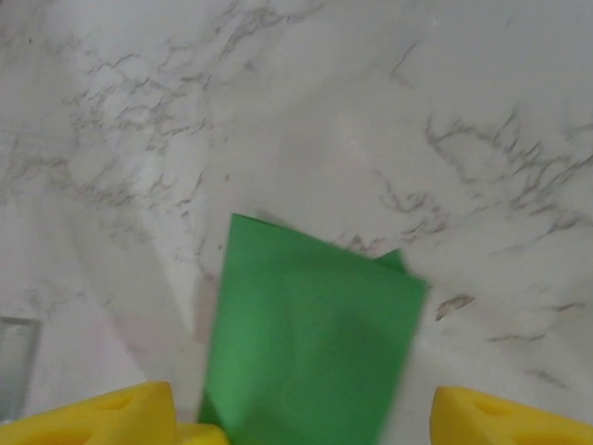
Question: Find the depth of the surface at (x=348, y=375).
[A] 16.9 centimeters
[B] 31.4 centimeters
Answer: A

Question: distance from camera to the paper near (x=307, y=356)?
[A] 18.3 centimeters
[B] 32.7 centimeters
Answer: A

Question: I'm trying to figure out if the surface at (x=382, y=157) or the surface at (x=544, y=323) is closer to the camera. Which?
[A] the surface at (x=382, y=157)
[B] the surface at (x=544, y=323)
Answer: B

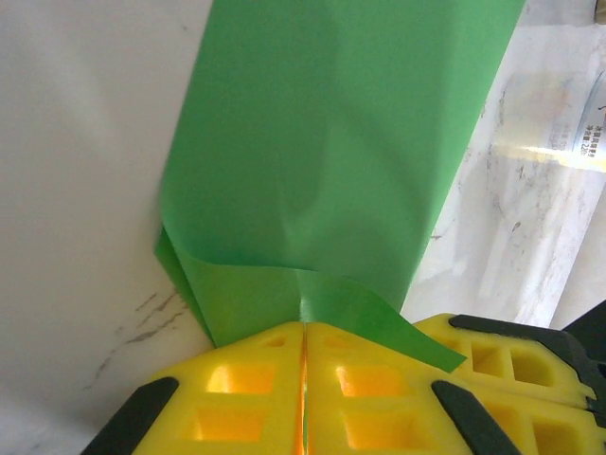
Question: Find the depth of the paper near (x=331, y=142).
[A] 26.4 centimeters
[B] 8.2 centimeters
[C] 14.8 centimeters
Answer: B

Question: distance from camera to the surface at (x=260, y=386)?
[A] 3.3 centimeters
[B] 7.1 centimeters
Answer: B

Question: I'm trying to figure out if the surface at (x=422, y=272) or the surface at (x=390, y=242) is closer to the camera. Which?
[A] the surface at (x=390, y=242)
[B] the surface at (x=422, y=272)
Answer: A

